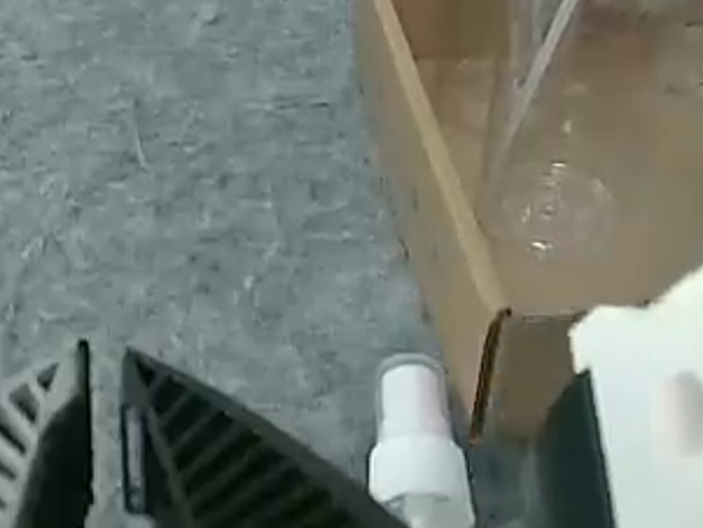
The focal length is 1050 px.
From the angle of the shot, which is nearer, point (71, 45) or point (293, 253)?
point (293, 253)

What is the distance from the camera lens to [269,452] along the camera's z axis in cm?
10.9

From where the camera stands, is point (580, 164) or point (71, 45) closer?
point (580, 164)

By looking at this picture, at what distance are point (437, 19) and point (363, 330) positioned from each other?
0.433 feet

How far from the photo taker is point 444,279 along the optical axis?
0.972 ft

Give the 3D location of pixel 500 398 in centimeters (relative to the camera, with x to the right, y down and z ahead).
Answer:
(3.7, 3.3, 27.5)

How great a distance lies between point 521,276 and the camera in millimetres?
333

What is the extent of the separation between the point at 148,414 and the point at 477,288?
6.23 inches

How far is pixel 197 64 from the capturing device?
1.335 feet

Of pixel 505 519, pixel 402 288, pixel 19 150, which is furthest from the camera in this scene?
pixel 19 150

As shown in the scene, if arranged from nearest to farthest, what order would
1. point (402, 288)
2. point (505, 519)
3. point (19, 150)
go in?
point (505, 519) < point (402, 288) < point (19, 150)

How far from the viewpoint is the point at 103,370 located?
30.4 centimetres

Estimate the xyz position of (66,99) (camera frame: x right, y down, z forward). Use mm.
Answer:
(-109, -63, 391)

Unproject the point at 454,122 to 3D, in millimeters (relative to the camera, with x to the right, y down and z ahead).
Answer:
(36, -50, 378)

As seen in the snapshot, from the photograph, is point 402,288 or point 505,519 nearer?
point 505,519

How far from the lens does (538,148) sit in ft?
1.11

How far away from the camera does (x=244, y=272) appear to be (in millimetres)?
333

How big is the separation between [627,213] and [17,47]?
0.796 ft

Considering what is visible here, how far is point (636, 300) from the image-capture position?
327 millimetres

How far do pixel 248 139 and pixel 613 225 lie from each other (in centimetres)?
12.6

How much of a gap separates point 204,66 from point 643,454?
1.002 feet

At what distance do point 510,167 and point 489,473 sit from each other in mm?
111

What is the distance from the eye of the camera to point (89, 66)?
40.6 centimetres
